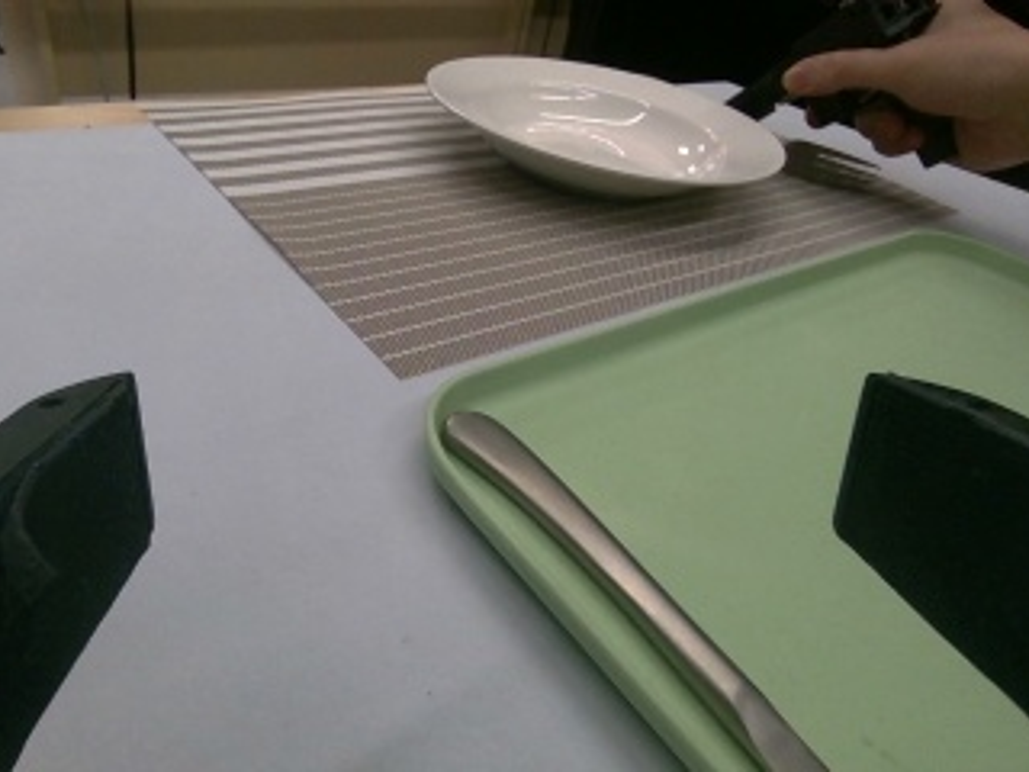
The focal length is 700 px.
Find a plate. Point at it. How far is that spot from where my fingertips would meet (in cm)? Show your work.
Where the fingertips would meet: pixel (479, 398), depth ~ 11.2 cm
Plate: pixel (606, 123), depth ~ 47.6 cm
Forward = object depth - fingertip depth = 47.6 - 11.2 = 36.4 cm
Right of the fingertips ~ 11.9 cm
Down from the fingertips ~ -18.2 cm
Distance = sqrt(forward**2 + right**2 + down**2) = sqrt(36.4**2 + 11.9**2 + (-18.2)**2) = 42.4 cm
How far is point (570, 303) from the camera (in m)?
0.298
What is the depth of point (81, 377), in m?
0.222
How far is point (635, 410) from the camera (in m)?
0.241
